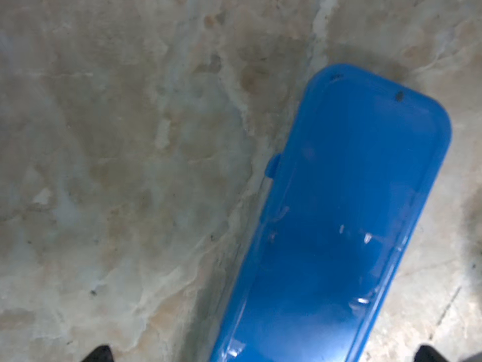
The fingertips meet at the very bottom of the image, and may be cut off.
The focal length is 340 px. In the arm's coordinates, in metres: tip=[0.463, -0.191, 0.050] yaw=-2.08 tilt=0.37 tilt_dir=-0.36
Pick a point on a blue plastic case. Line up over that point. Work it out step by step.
Blue plastic case: at (354, 174)
Going straight down, the gripper lands at: (267, 304)
Error right in the image ≈ 0.030 m
Error up in the image ≈ 0.044 m
Image right, in the arm's axes = (cos(yaw), sin(yaw)) = (cos(-2.08), sin(-2.08)) = (-0.487, -0.873)
Image up, in the arm's axes = (-sin(yaw), cos(yaw)) = (0.873, -0.487)
Move = error right × image right + error up × image up = 0.030 × (-0.487, -0.873) + 0.044 × (0.873, -0.487) = (0.024, -0.048) m
New position = tip + move = (0.463, -0.191) + (0.024, -0.048) = (0.487, -0.239) m
Distance to move = √(0.024² + (-0.048)²) = 0.054 m
Lined up to begin with (within 0.02 m)? 0.054 ≥ 0.02, so no
